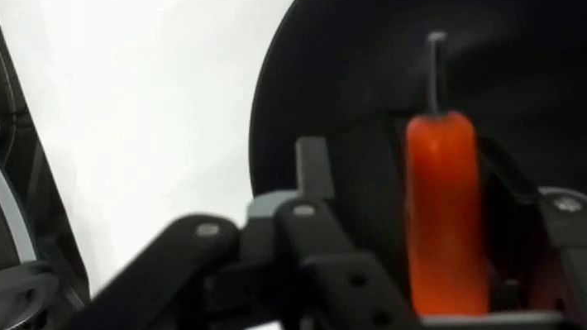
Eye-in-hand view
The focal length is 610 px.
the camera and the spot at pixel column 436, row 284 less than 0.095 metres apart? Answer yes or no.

no

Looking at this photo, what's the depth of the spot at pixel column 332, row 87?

roughly 30.2 centimetres

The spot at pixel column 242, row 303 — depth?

roughly 11.8 centimetres

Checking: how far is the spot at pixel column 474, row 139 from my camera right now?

roughly 15.7 centimetres

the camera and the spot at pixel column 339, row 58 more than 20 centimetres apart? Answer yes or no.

yes

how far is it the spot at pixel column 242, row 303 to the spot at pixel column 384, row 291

roughly 3.6 centimetres

